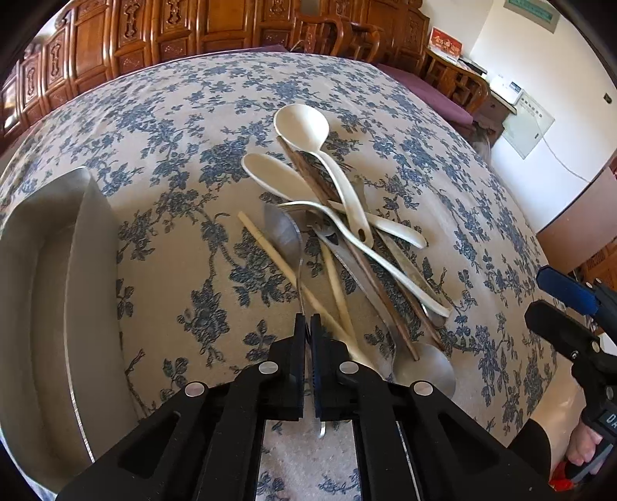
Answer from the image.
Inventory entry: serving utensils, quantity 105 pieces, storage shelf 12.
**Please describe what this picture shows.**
A black robotic gripper is positioned over a pile of assorted utensils on a table covered with a blue floral cloth, with a grey container to the left.

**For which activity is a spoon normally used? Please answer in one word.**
Eating

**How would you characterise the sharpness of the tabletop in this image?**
Generally clear and in focus.

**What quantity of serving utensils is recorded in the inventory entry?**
The recorded quantity is 105 pieces.

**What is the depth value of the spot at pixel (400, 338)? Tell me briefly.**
About 14.2 cm from the camera.

